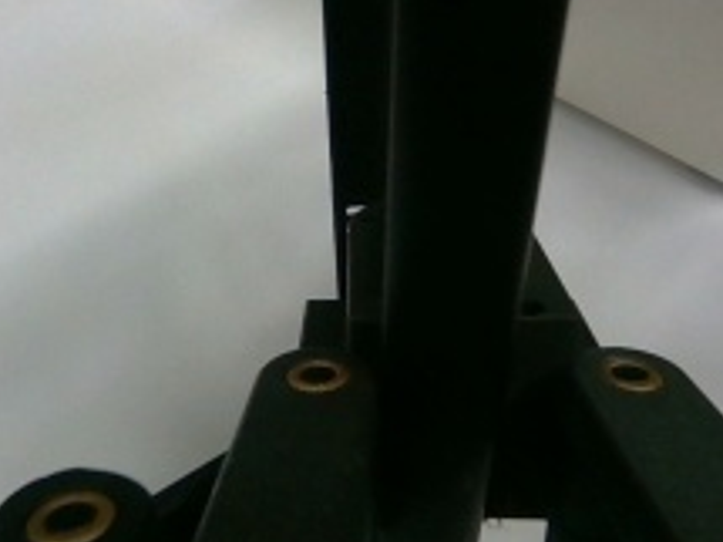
Query: Distance from the spot at pixel x=176, y=425 to the spot at pixel x=479, y=456?
[A] 228 millimeters
[B] 148 millimeters
Result: B
Query: What's the range from the camera to the spot at pixel x=226, y=382?
[A] 351 millimeters
[B] 218 millimeters
Result: B
Query: Which is more close to camera, the spot at pixel x=52, y=116 or the spot at pixel x=179, y=526?
[A] the spot at pixel x=52, y=116
[B] the spot at pixel x=179, y=526
Result: B
Query: Determine the distance from the spot at pixel x=479, y=166 to the spot at pixel x=492, y=237. (Unit: mm)
Result: 7 millimeters
Query: What's nearer the camera in this picture, the spot at pixel x=176, y=425 or the spot at pixel x=492, y=237?
[A] the spot at pixel x=492, y=237
[B] the spot at pixel x=176, y=425
Result: A
Query: What's the distance from my viewpoint to the spot at pixel x=479, y=456?
[A] 44 millimeters
[B] 77 millimeters
Result: B
Query: I'm wondering how far the spot at pixel x=179, y=526 is from the spot at pixel x=226, y=382.
[A] 151 millimeters
[B] 425 millimeters
[C] 713 millimeters
[D] 254 millimeters
Result: A
Query: How far off is the spot at pixel x=479, y=166 from whoever took this picture?
[A] 40 millimeters
[B] 60 millimeters
Result: B
